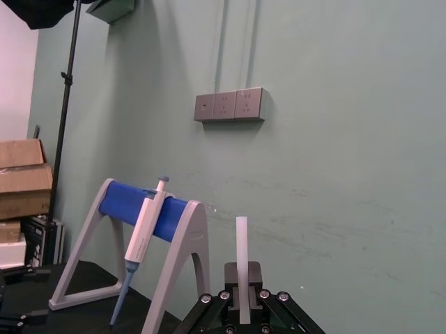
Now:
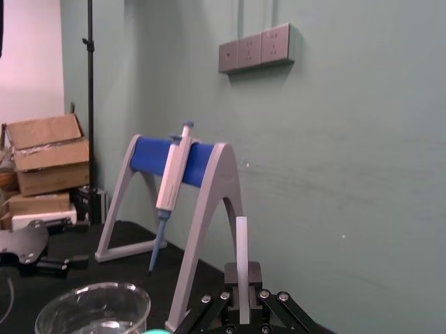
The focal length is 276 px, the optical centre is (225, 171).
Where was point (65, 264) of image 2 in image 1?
[21, 321]
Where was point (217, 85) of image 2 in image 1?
[191, 131]
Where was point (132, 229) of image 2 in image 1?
[91, 272]
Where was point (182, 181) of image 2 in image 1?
[153, 234]
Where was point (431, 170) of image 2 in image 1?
[378, 231]
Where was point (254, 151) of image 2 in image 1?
[222, 197]
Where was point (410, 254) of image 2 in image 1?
[360, 308]
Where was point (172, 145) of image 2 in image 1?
[146, 198]
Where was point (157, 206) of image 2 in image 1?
[126, 257]
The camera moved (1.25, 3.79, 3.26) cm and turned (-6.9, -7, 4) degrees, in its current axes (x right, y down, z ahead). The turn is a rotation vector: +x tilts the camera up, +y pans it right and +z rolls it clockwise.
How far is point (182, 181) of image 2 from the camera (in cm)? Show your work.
Match in image 1: (153, 234)
Lens distortion: small
Corrected for the turn = (153, 234) rotated by (6.9, 7, -4) degrees = (192, 202)
Shift in y = 202 - 181 = 21 px
Pixels from centre = 202 - 171 = 31 px
Depth = (focal length × move down - pixels from centre × move ahead) / shift = (276 × 3.79 - 31 × 3.26) / 21 = (1046.04 - 101.06) / 21 = 944.98 / 21 = 45.0 cm
